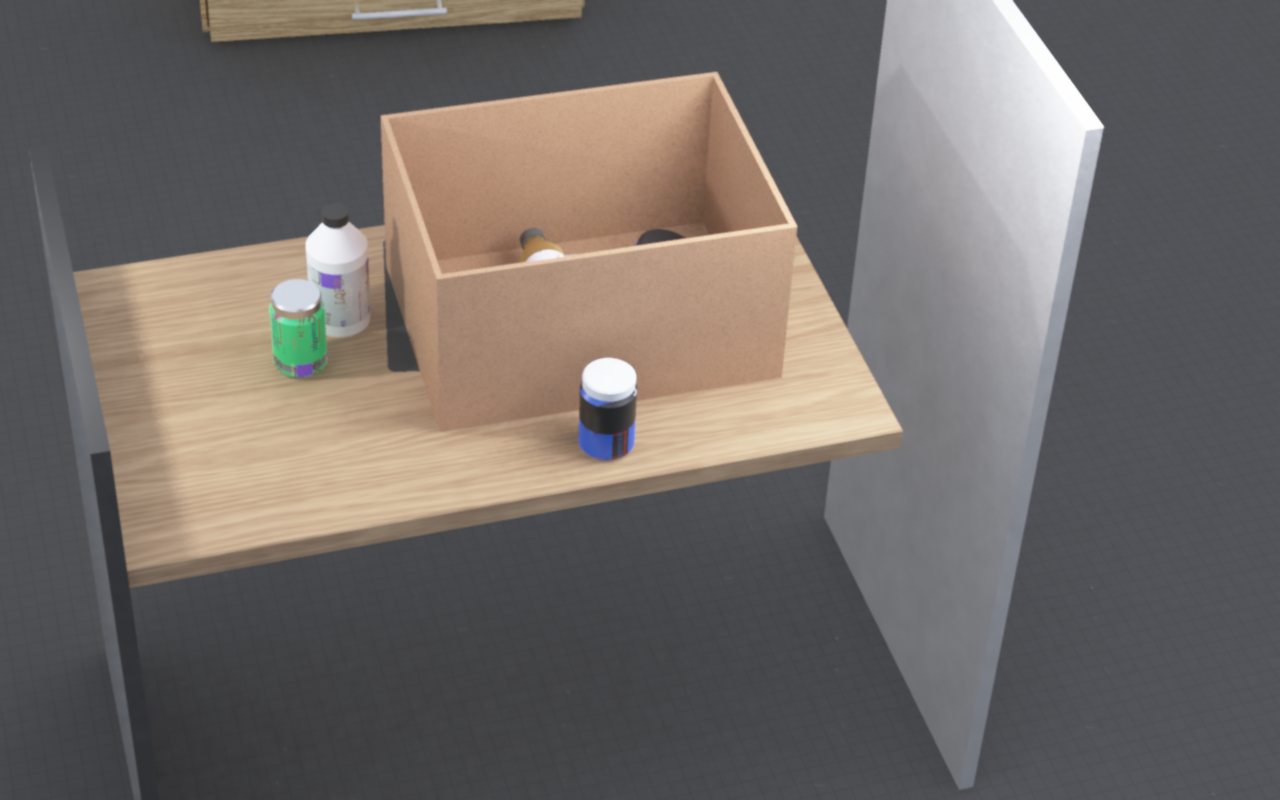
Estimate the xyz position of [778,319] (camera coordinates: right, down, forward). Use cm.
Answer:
(15.5, -9.0, 283.8)

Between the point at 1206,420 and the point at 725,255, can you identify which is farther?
the point at 1206,420

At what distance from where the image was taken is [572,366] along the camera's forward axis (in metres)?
2.799

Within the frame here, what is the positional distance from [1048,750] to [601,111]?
42.72 inches

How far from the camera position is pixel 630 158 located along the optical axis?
3.007 m

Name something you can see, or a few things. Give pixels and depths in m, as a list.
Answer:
- bottle (340, 271): 2.860 m

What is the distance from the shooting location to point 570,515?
12.048ft

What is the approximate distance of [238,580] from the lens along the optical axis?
355.1cm

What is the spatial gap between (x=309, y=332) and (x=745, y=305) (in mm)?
487

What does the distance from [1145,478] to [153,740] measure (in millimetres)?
1502

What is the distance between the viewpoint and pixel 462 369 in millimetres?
2758

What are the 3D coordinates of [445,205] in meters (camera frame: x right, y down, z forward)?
(-0.229, -0.229, 2.978)

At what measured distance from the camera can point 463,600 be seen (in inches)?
139.33

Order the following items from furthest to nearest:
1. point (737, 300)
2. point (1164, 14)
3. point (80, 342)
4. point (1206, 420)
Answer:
point (1164, 14), point (1206, 420), point (737, 300), point (80, 342)

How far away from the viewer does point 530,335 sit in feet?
9.029

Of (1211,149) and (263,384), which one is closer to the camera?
(263,384)

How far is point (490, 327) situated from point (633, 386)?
0.167 meters

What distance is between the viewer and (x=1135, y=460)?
380.5 cm
